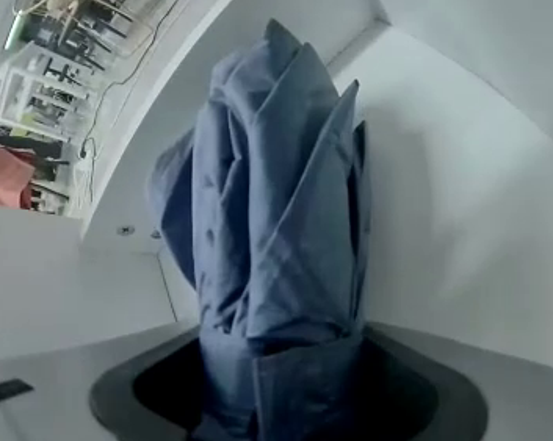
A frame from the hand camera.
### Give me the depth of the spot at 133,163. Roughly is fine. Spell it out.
Fifteen centimetres.

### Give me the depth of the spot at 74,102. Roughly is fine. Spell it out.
One hundred seventy-four centimetres.

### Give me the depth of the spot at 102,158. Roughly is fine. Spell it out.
Eighty-one centimetres.

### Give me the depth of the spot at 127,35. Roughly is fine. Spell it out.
One hundred twenty-six centimetres.

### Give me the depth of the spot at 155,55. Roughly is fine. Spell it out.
Seventy-one centimetres.

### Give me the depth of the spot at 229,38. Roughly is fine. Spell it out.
Eleven centimetres.

